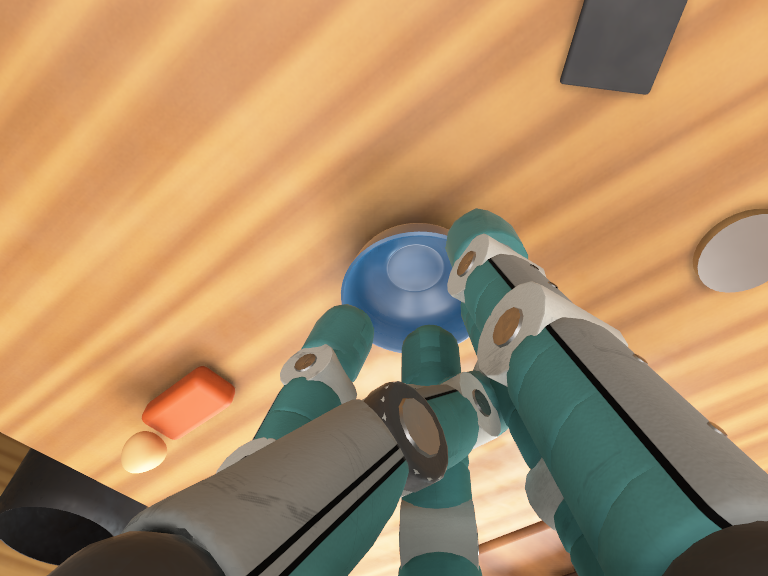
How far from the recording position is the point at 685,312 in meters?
0.426

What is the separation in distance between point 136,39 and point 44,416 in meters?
0.402

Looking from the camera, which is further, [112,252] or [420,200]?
[112,252]

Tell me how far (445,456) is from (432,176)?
29.3 centimetres

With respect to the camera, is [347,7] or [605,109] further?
[605,109]

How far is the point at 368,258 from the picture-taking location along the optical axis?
1.248ft

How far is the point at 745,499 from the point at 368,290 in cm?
35.8

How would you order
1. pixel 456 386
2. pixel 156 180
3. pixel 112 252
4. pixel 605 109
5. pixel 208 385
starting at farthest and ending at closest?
1. pixel 208 385
2. pixel 112 252
3. pixel 156 180
4. pixel 605 109
5. pixel 456 386

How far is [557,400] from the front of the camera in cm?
6.3

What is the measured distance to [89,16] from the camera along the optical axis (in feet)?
0.989

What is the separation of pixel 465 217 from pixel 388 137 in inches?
8.89

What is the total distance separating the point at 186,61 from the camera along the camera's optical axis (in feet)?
1.034

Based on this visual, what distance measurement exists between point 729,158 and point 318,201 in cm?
28.6

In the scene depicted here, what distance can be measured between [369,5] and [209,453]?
46.4 centimetres

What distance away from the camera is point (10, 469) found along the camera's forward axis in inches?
65.87

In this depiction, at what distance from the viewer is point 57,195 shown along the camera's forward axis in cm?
37.1

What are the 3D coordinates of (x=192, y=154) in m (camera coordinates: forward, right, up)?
(0.351, -0.132, 0.092)

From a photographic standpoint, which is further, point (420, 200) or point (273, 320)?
point (273, 320)

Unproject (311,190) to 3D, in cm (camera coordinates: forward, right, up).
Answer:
(36.5, -5.2, 7.0)

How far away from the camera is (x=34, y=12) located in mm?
301

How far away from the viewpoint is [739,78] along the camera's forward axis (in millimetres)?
316

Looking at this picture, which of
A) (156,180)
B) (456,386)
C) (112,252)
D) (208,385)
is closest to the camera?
(456,386)

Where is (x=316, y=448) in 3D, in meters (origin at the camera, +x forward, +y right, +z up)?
(0.065, -0.009, -0.021)
